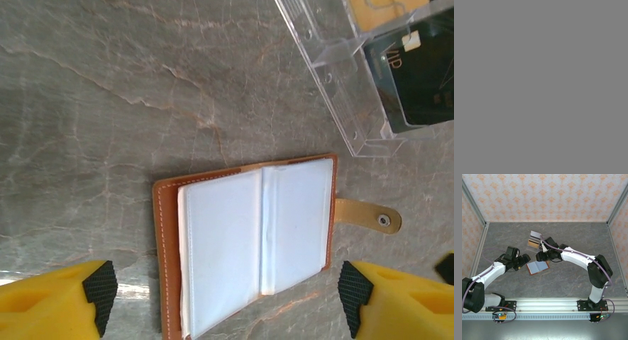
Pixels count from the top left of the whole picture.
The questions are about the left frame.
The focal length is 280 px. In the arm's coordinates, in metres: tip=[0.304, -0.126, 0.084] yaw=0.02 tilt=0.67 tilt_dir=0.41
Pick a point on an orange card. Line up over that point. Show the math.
Orange card: at (383, 10)
Going straight down, the gripper lands at: (154, 216)
Gap right in the picture ~ 0.135 m
Gap up in the picture ~ 0.110 m
Picture right, in the arm's axes = (cos(yaw), sin(yaw)) = (cos(0.02), sin(0.02)) = (1.000, 0.020)
Picture up, in the arm's axes = (-sin(yaw), cos(yaw)) = (-0.020, 1.000)
Move = gap right * picture right + gap up * picture up = 0.135 * (1.000, 0.020) + 0.110 * (-0.020, 1.000) = (0.133, 0.113) m
Goal = tip + move = (0.304, -0.126) + (0.133, 0.113) = (0.437, -0.013) m
Distance to move = sqrt(0.133**2 + 0.113**2) = 0.175 m
Lined up before the move (within 0.02 m)? 0.175 >= 0.02, so no
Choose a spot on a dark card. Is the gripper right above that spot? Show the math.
Dark card: at (422, 79)
Going straight down, the gripper lands at: (154, 216)
Gap right in the picture ~ 0.181 m
Gap up in the picture ~ 0.072 m
Picture right, in the arm's axes = (cos(yaw), sin(yaw)) = (cos(0.02), sin(0.02)) = (1.000, 0.020)
Picture up, in the arm's axes = (-sin(yaw), cos(yaw)) = (-0.020, 1.000)
Move = gap right * picture right + gap up * picture up = 0.181 * (1.000, 0.020) + 0.072 * (-0.020, 1.000) = (0.180, 0.076) m
Goal = tip + move = (0.304, -0.126) + (0.180, 0.076) = (0.484, -0.050) m
Distance to move = sqrt(0.180**2 + 0.076**2) = 0.195 m
Lined up (within 0.02 m)? 0.195 >= 0.02, so no
